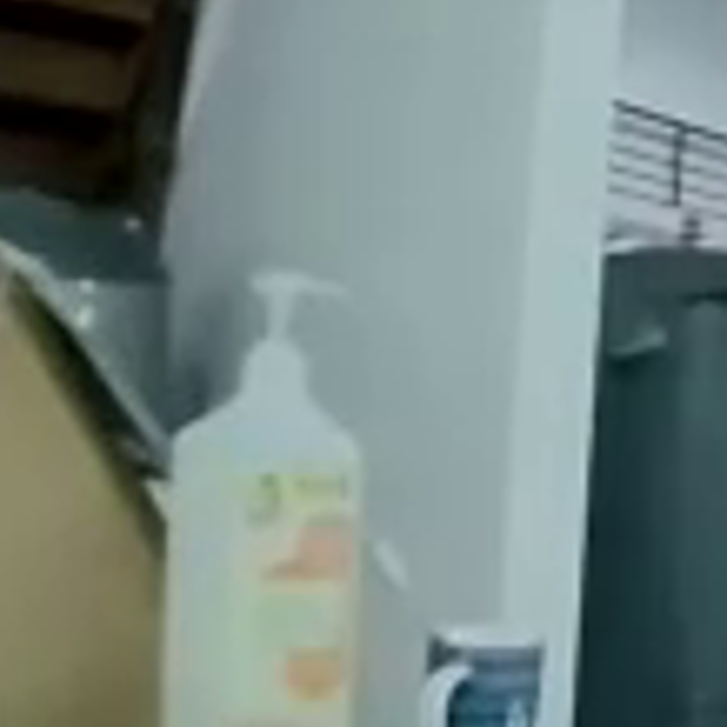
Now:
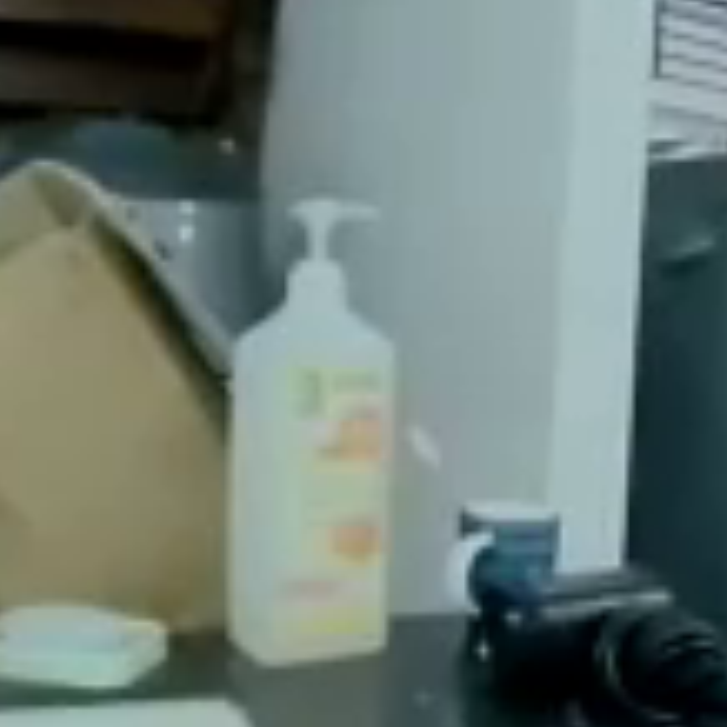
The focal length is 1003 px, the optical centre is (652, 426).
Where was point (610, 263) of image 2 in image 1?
[563, 358]
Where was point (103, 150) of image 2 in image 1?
[6, 218]
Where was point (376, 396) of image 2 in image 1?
[343, 504]
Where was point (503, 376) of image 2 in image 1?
[441, 480]
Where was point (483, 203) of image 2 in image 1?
[419, 292]
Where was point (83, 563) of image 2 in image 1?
out of view
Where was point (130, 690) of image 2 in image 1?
out of view
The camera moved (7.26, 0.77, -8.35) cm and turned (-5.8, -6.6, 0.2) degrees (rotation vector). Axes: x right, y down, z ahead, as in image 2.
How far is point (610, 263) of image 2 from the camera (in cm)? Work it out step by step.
Same point in image 1: (563, 358)
Lens distortion: small
With the camera's turn undone = (563, 358) rotated by (5.8, 6.6, -0.2) degrees = (678, 255)
Disparity in x = 678 - 610 = 68 px
Pixels from centre = 678 - 652 = 26 px
Depth = (focal length × move right - pixels from centre × move ahead) / disparity = (1003 × 7.26 - 26 × (-8.35)) / 68 = (7281.78 - (-217.1)) / 68 = 7498.88 / 68 = 110.3 cm
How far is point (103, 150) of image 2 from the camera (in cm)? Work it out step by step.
Same point in image 1: (6, 218)
Lens distortion: too large to triangulate
Estimated depth ≈ 152.1 cm
